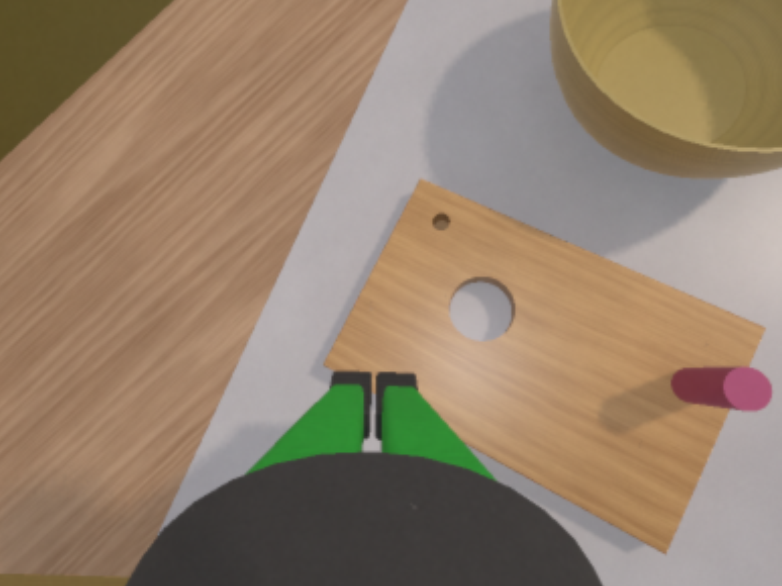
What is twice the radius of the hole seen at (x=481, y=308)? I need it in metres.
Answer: 0.024 metres.
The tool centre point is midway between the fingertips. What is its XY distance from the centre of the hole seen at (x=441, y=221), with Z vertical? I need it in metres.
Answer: 0.063 metres.
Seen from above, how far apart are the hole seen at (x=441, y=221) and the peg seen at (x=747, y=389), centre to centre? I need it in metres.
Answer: 0.104 metres.
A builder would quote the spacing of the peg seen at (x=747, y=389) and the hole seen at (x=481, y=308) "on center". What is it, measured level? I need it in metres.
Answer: 0.074 metres.
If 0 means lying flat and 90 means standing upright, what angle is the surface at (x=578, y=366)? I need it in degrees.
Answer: 0 degrees.
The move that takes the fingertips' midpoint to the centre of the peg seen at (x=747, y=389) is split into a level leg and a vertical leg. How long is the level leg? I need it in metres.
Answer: 0.101 metres.
